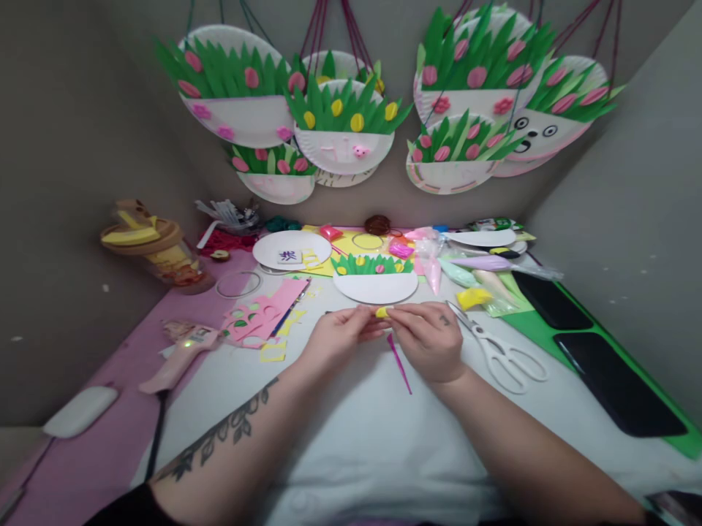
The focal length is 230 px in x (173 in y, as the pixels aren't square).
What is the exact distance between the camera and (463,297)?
42.1 cm

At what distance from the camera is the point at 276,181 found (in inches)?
19.74

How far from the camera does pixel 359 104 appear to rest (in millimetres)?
374

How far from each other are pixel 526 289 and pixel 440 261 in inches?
7.01

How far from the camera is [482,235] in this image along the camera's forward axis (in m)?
0.54

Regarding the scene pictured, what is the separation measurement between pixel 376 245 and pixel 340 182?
0.20 metres

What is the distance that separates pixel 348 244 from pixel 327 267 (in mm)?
113

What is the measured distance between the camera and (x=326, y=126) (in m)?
0.40

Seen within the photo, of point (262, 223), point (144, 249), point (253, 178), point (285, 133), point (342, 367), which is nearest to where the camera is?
point (342, 367)

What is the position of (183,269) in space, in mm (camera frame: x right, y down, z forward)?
(-269, 14, 383)

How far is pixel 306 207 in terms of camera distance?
1.915 feet

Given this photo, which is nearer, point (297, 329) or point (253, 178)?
point (297, 329)

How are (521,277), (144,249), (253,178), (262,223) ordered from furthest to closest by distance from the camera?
(262,223) → (253,178) → (521,277) → (144,249)

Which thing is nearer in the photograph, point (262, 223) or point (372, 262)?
point (372, 262)

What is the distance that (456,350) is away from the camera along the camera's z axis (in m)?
0.25

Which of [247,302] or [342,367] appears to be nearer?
[342,367]

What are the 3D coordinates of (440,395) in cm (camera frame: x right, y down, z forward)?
(10.6, 20.7, 26.5)

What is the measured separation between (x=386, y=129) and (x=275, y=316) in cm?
47.1

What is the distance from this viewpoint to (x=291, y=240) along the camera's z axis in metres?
0.55

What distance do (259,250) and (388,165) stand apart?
14.88 inches

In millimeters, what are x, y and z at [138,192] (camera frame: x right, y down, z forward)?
(-467, -206, 529)

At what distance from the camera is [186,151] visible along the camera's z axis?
502 mm

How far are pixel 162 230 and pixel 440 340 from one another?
0.41m
